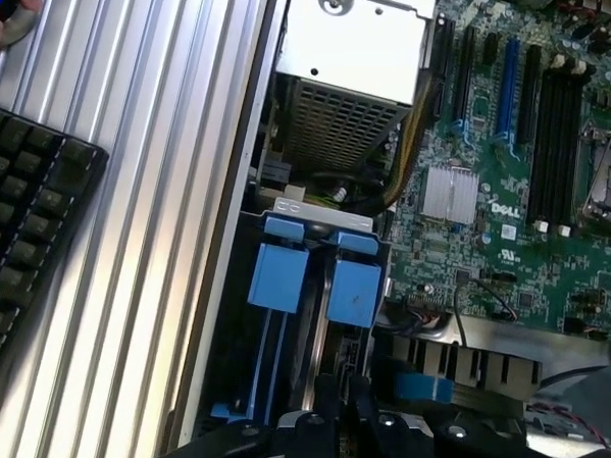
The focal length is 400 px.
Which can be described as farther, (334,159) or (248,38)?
(248,38)

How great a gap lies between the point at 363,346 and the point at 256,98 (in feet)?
0.379

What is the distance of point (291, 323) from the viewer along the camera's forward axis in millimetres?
199

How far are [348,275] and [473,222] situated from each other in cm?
19.8

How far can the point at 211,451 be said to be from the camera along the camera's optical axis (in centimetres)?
9.2

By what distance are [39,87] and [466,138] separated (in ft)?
1.125

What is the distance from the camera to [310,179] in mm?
235

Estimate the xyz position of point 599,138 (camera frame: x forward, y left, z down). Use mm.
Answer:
(350, -261, -81)

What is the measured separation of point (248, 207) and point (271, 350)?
72 millimetres

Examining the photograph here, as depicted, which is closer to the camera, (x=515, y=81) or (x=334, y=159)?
(x=334, y=159)

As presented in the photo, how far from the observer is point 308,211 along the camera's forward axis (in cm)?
17.3

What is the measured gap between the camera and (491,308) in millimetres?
320

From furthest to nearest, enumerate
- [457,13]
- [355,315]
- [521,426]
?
[457,13]
[521,426]
[355,315]

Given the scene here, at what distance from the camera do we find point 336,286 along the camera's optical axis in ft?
0.553

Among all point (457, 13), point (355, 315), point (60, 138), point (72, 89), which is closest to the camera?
point (355, 315)

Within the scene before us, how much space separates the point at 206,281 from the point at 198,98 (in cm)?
23.2

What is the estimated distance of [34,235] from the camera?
274mm

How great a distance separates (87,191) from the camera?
0.981ft

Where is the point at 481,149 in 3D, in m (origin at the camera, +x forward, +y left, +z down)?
(0.337, -0.149, -0.067)

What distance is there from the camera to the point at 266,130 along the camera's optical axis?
7.40 inches

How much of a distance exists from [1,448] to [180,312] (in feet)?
0.505

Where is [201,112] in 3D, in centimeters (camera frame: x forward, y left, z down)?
(33.6, 8.7, -9.7)

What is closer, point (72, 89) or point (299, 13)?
point (299, 13)
